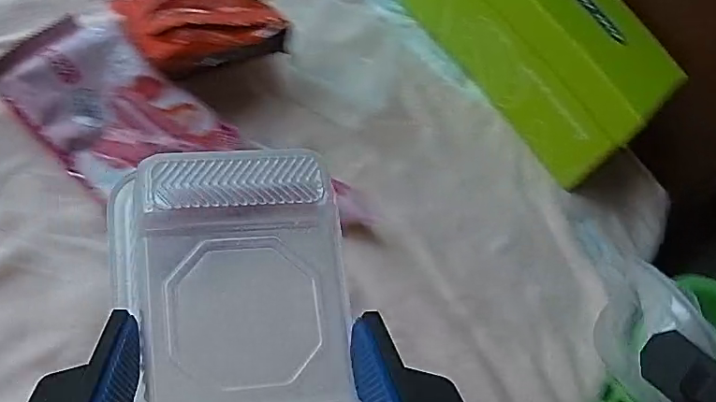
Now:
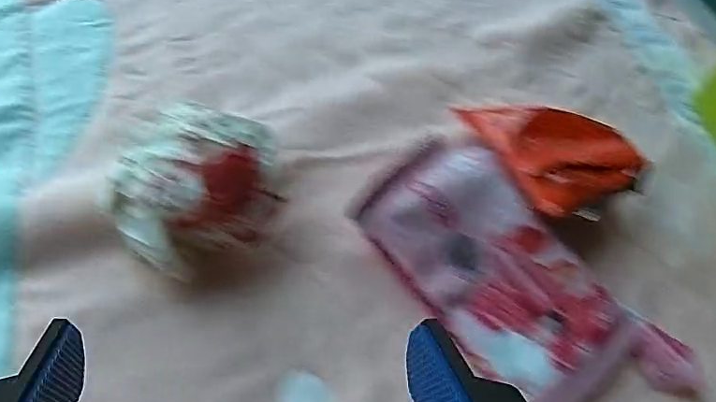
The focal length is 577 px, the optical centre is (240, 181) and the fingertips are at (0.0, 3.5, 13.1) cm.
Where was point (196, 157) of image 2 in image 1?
out of view
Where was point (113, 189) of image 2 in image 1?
out of view
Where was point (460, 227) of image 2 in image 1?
[82, 82]
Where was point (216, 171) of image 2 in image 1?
out of view
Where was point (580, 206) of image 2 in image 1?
[199, 56]
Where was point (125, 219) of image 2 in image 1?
out of view
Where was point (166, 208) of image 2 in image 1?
out of view
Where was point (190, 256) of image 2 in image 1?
out of view
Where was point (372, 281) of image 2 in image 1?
[8, 134]
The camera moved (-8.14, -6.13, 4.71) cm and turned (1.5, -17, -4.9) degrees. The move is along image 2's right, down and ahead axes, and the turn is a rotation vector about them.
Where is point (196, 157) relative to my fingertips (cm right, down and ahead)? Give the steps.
In image 1: out of view, so can't triangulate
Estimated depth ≈ 18.8 cm
Right of the camera = (x - centre x) × depth / focal length = (196 - 240) × 18.8 / 577 = -1.4 cm
Down from the camera = (y - centre y) × depth / focal length = (157 - 181) × 18.8 / 577 = -0.8 cm
Offset = (right, down, depth) - fingertips = (-1.4, -0.8, 18.8) - (0.0, 3.5, 13.1) = (-1.4, -4.3, 5.7) cm
Is that point where the fingertips would close? no
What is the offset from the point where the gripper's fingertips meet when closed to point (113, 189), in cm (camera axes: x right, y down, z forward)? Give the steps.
In image 1: out of view, so can't triangulate
Estimated depth ≈ 19.8 cm
Right of the camera = (x - centre x) × depth / focal length = (113 - 240) × 19.8 / 577 = -4.4 cm
Down from the camera = (y - centre y) × depth / focal length = (189 - 181) × 19.8 / 577 = 0.3 cm
Offset = (right, down, depth) - fingertips = (-4.4, 0.3, 19.8) - (0.0, 3.5, 13.1) = (-4.4, -3.2, 6.7) cm
Is that point where the fingertips would close? no
